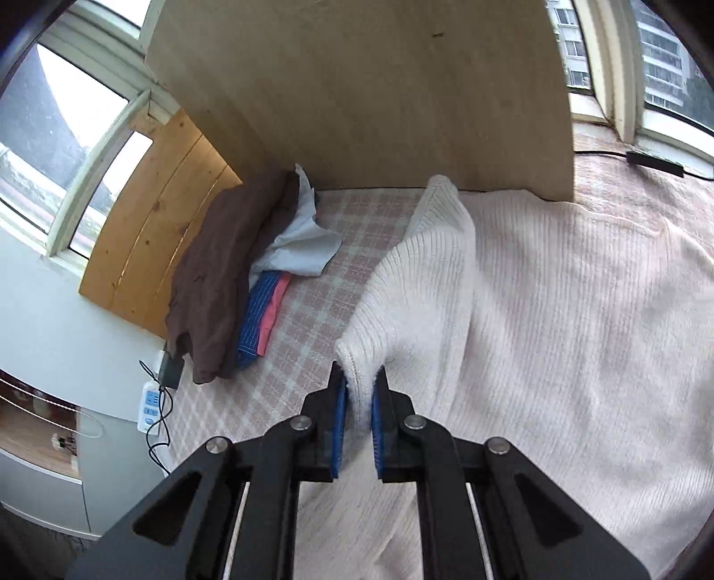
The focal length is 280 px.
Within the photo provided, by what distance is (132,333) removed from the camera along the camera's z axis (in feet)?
1.46

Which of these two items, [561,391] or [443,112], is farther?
[443,112]

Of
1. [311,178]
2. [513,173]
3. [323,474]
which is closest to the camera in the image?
[323,474]

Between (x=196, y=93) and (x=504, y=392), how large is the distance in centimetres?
53.8

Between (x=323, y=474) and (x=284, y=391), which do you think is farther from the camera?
(x=284, y=391)

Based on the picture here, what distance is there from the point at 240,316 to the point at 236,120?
28.5 centimetres

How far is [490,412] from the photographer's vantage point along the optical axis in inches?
6.52

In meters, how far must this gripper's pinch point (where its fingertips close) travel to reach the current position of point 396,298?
0.04

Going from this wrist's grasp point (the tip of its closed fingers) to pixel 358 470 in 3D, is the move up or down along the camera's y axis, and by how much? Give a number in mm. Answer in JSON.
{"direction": "down", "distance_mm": 109}

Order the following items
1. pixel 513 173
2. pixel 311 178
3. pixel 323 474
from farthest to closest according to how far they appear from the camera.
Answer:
1. pixel 311 178
2. pixel 513 173
3. pixel 323 474

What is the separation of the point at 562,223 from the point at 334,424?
0.23 m

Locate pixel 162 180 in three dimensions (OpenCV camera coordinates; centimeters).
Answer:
(-38.5, -23.3, 40.4)

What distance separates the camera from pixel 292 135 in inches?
11.68

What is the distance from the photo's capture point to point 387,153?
0.829ft

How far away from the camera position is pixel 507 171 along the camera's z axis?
189 millimetres

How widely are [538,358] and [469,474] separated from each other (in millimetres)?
136

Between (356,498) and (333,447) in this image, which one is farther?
(356,498)

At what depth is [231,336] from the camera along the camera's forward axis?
0.29m

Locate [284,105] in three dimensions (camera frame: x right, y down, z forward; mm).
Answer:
(-84, -222, 252)

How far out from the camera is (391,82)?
17.4 centimetres

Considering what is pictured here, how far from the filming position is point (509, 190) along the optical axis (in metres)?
0.21

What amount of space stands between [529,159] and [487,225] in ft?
0.24

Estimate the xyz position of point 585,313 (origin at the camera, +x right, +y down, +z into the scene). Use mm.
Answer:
(165, 10, 149)

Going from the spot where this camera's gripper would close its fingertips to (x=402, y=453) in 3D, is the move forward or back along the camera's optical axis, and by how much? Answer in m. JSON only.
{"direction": "back", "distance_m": 0.057}

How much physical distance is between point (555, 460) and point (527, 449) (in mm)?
24

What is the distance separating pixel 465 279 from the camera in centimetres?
15.9

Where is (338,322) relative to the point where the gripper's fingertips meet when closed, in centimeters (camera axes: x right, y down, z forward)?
(-2.0, -1.3, 14.5)
